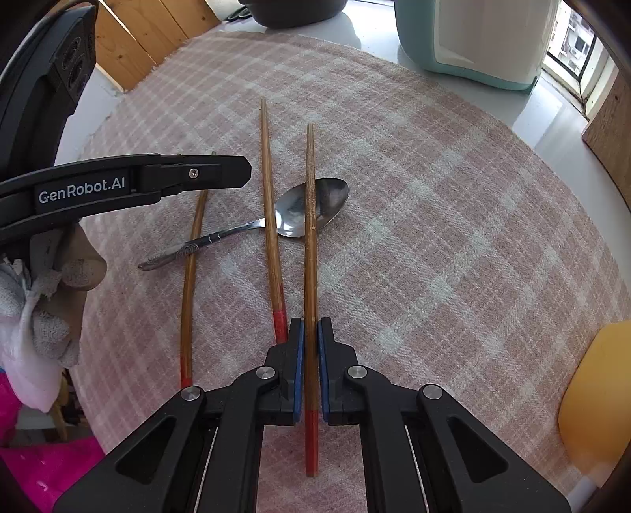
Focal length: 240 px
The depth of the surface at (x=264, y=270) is 14.2 cm.
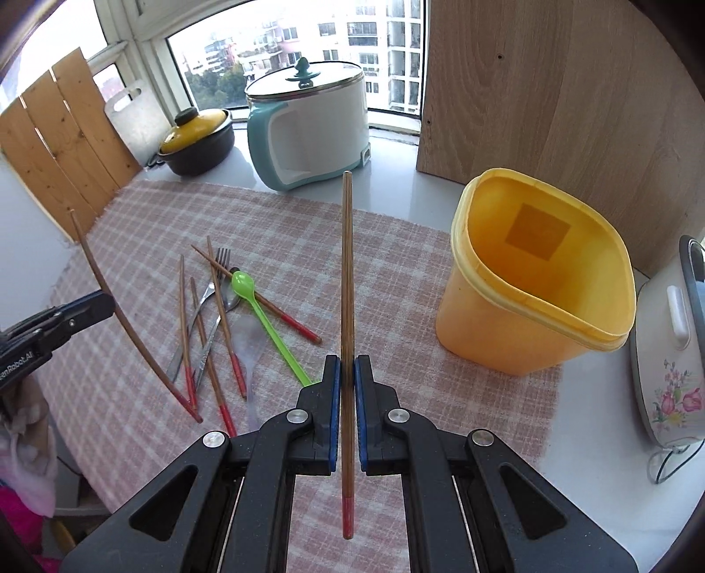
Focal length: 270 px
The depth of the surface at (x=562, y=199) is 15.3 cm.
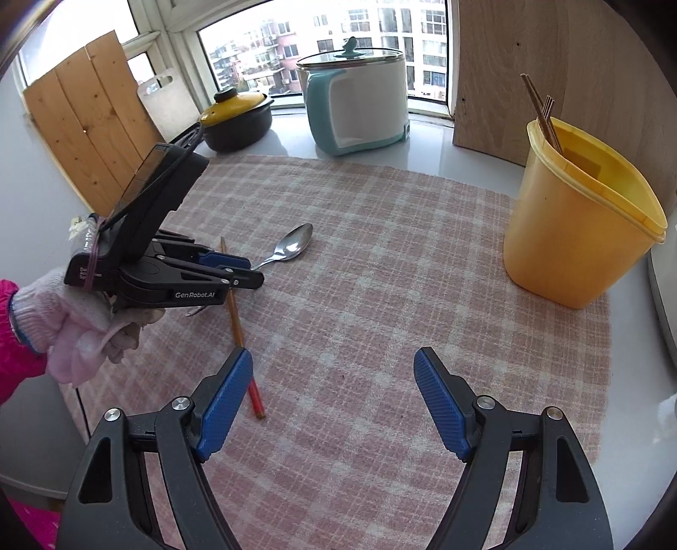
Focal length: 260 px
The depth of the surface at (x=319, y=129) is 29.7 cm.
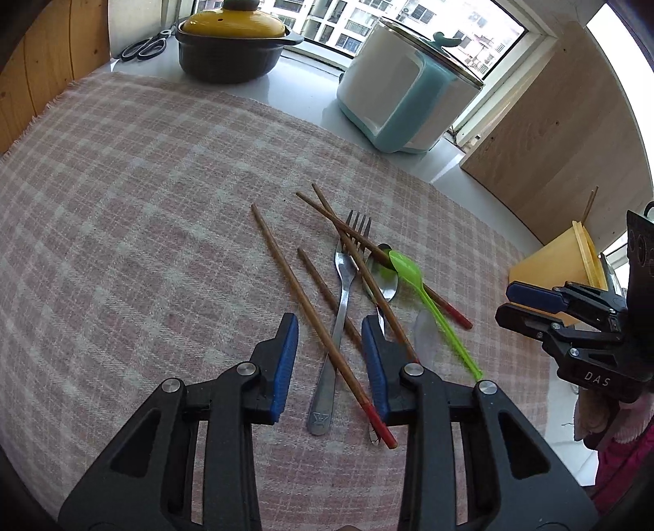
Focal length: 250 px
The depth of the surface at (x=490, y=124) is 33.2 cm.
